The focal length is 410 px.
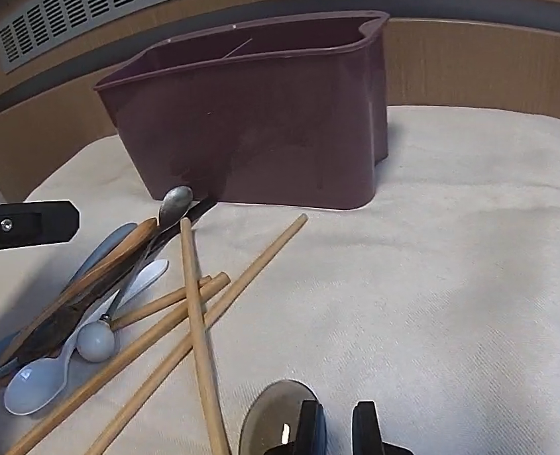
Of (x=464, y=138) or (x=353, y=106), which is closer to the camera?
(x=353, y=106)

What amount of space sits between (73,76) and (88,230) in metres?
0.287

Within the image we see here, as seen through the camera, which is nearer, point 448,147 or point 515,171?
point 515,171

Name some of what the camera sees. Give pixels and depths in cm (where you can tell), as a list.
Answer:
- cream cloth (471, 269): 18.7 cm
- metal spoon (272, 421)
- maroon two-compartment utensil holder (266, 123): 22.7 cm

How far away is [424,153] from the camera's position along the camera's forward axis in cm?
28.2

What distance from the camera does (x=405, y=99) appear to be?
0.355 m

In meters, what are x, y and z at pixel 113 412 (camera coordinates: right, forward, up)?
(-0.084, 0.172, -0.085)

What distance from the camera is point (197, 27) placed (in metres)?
0.383

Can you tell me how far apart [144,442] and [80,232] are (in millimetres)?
209

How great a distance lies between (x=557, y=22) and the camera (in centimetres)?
26.0

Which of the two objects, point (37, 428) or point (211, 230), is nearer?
point (37, 428)

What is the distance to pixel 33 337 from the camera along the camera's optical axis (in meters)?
0.216

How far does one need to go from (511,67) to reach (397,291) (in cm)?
25.0

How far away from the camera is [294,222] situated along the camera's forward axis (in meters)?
0.247

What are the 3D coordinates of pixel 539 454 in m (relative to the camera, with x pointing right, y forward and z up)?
(0.092, 0.107, -0.078)

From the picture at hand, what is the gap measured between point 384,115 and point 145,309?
0.631 ft

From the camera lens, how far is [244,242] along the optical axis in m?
0.245

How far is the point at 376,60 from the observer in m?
0.220
